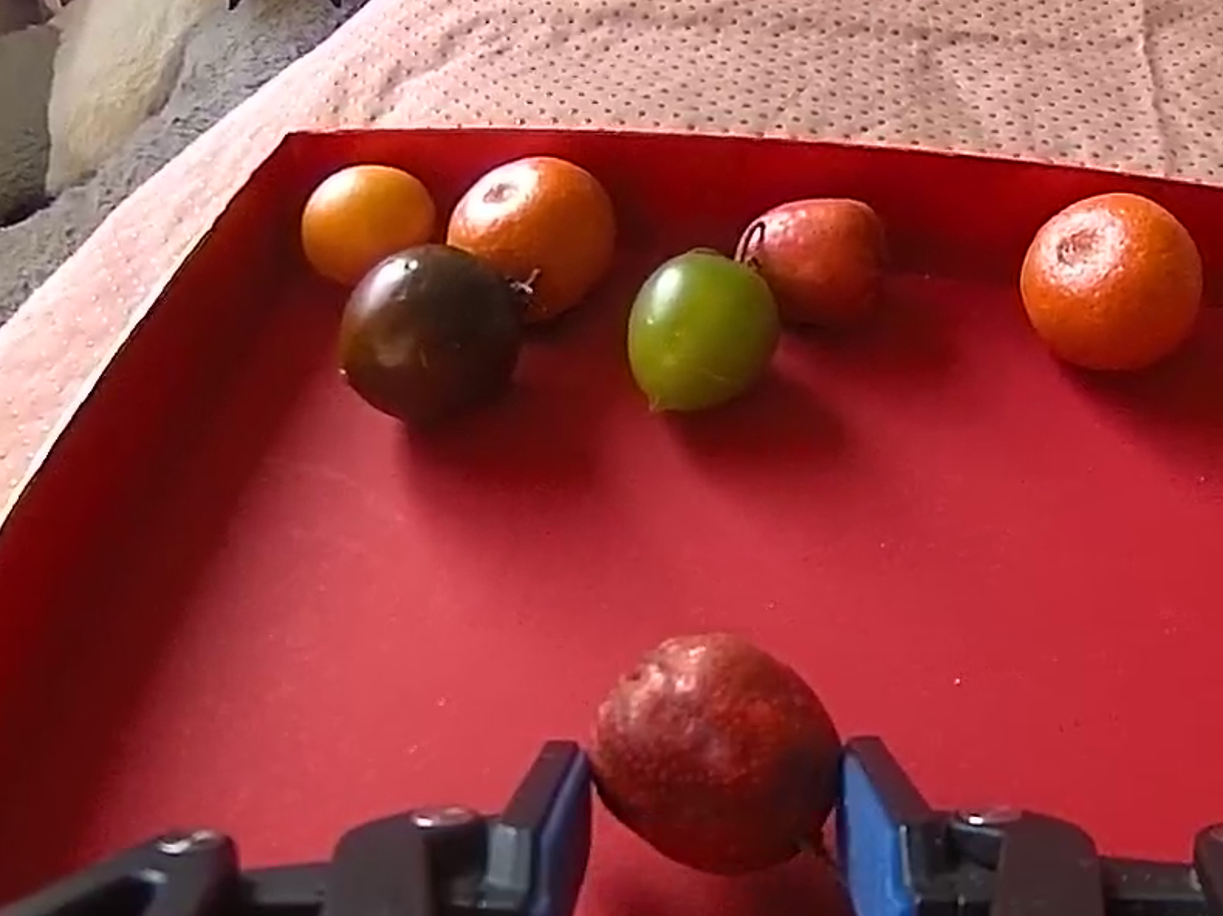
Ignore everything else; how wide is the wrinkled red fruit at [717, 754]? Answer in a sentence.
My estimate is 34mm.

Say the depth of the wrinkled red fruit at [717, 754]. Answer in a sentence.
I'd estimate 144mm.

